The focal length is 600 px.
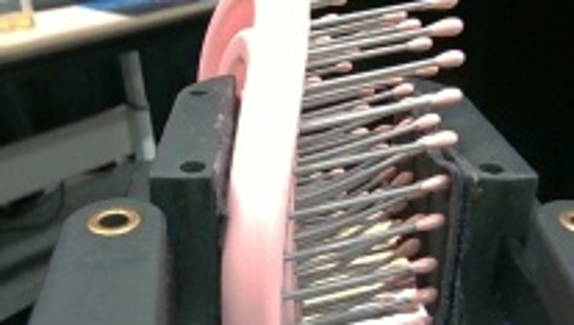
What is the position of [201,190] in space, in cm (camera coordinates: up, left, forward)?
(-0.4, 1.2, 8.4)

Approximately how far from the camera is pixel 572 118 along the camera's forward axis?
120.4 centimetres

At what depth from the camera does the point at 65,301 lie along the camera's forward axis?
2.50 inches

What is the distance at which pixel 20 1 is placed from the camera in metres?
1.171

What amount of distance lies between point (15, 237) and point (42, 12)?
2.696 feet

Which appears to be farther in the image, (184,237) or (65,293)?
(184,237)

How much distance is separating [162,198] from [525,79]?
1293 mm

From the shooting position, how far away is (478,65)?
133.2 cm

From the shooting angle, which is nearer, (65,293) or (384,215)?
(65,293)

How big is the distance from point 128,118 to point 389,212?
1.739 metres

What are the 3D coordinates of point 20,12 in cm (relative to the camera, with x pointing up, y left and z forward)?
(29.7, 52.8, 117.6)

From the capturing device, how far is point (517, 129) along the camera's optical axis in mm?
1306

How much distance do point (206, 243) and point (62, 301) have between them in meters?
0.026

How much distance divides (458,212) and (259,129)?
0.106ft

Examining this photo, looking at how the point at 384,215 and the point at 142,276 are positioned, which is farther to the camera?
the point at 384,215

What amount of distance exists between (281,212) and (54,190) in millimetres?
2199

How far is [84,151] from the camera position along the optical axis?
1.732 meters

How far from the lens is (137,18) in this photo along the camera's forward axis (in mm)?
1181

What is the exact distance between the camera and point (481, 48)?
4.319 feet

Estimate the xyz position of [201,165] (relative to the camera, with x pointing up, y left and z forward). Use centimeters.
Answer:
(0.0, 1.3, 8.7)

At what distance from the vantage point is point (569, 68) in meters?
1.178
